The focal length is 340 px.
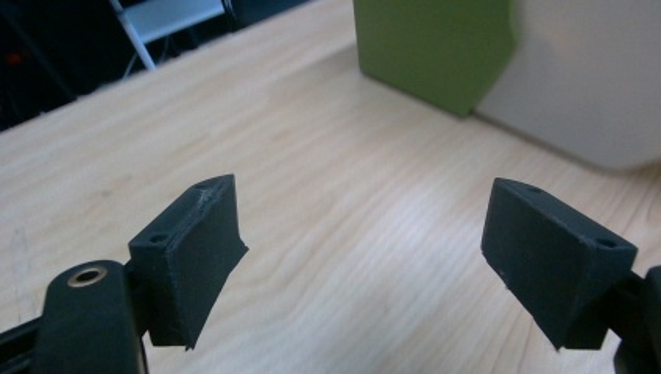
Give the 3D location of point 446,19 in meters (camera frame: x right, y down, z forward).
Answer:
(0.076, -0.110, 0.219)

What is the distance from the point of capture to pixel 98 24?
5.093 ft

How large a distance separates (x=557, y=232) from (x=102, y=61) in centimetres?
206.7

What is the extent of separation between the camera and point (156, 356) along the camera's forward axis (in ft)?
0.56

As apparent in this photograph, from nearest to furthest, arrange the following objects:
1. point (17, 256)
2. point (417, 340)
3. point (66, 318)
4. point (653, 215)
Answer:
point (66, 318) < point (417, 340) < point (653, 215) < point (17, 256)

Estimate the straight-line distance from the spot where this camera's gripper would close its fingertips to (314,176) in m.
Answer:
0.13

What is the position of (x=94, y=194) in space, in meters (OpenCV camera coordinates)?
(-0.188, 0.005, 0.267)

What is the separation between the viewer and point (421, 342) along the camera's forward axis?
15.5cm

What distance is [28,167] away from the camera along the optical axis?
30.9 centimetres

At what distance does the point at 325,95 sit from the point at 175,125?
14.5 centimetres

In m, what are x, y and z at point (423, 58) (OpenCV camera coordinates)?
(0.069, -0.097, 0.253)

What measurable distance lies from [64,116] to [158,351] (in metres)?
0.33

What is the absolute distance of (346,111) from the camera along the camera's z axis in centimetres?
29.1

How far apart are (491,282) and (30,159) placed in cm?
40.2

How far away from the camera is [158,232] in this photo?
0.07m

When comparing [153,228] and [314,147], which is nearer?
[153,228]

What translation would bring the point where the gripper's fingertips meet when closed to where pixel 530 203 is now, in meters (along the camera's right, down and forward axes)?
(0.039, -0.004, -0.032)

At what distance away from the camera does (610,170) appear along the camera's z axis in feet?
0.66

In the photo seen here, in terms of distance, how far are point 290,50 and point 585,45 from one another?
299 millimetres

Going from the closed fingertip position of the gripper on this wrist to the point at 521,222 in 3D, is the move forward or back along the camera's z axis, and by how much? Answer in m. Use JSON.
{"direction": "back", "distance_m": 0.029}

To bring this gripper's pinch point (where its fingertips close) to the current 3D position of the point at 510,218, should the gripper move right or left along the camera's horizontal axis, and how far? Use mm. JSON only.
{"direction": "right", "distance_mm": 38}

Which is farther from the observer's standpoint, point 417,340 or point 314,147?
point 314,147

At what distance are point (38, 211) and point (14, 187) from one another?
0.06m

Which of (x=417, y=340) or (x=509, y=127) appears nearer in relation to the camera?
(x=417, y=340)

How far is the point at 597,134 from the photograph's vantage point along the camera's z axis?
0.19m

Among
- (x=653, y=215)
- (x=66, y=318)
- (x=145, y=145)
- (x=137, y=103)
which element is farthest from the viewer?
(x=137, y=103)

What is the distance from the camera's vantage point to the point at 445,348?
5.96 inches
